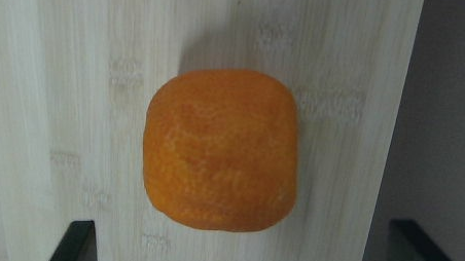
The orange is at a depth of 18.8 centimeters.
The estimated width of the orange is 6.4 centimeters.
